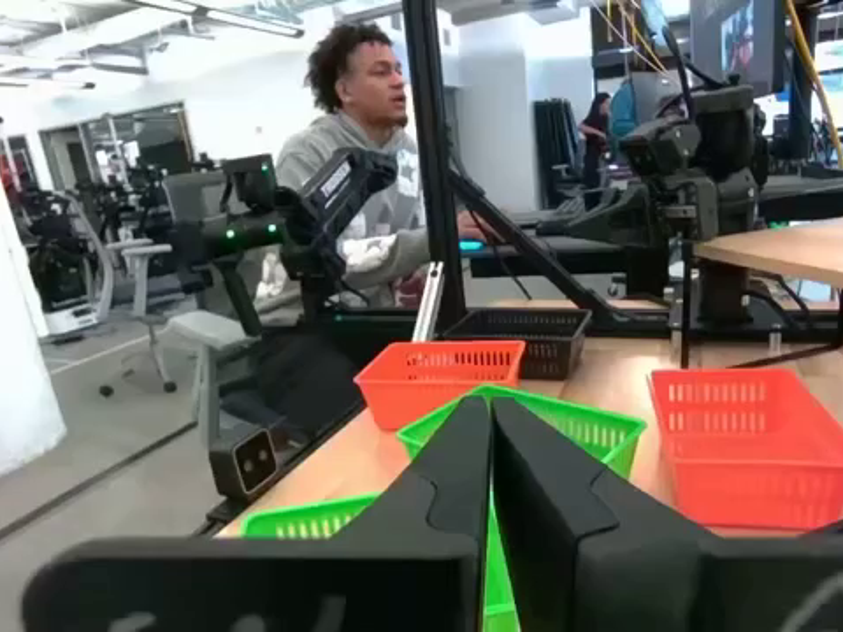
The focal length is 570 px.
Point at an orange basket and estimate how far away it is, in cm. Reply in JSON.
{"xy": [431, 387], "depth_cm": 53.6}
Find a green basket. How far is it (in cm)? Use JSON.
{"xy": [313, 520], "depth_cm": 35.6}
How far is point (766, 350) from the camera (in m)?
0.66
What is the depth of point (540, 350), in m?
0.64
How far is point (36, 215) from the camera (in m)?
3.44
